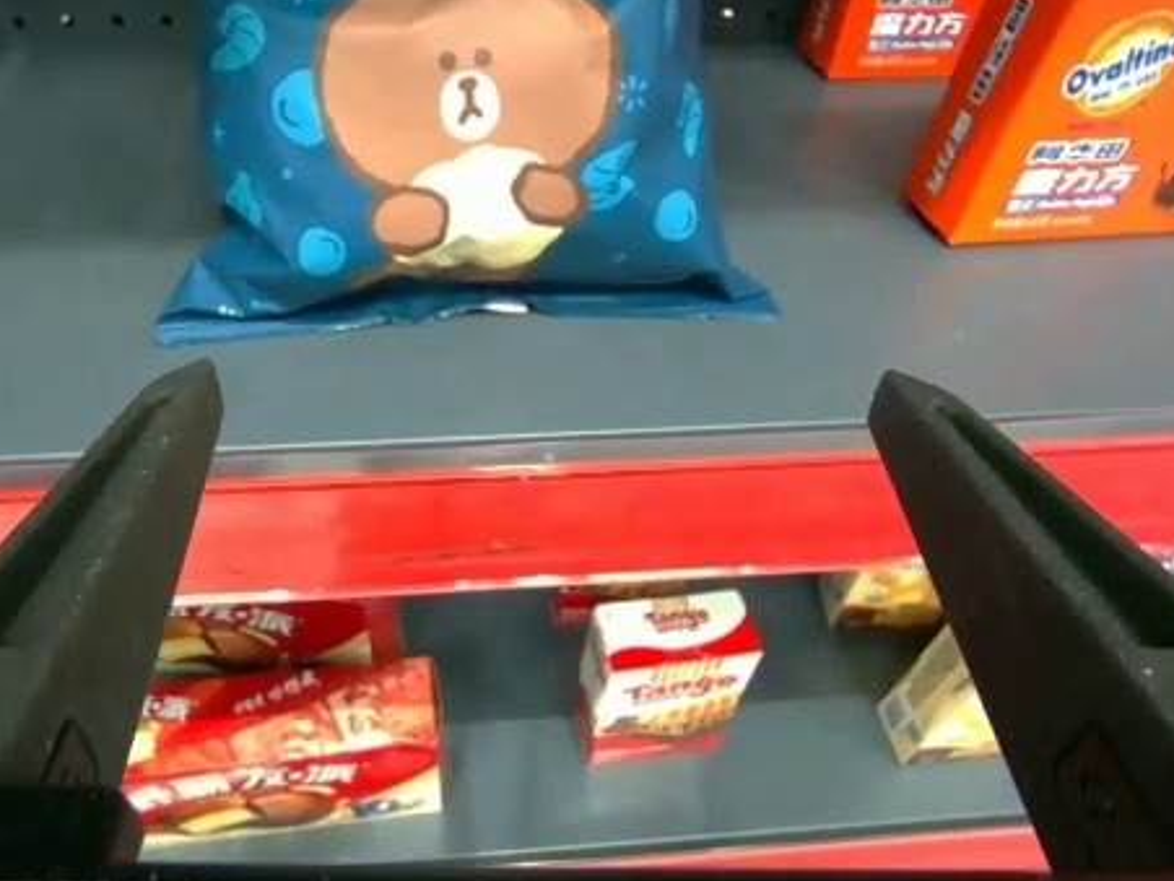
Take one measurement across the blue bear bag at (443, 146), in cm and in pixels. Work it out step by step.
True size ≈ 15.9 cm
Edge pixels: (209, 146), (707, 146)
Apparent size = 707 - 209 = 498 px
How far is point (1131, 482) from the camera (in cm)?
26.9
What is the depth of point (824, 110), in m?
0.41
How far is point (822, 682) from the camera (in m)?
0.63
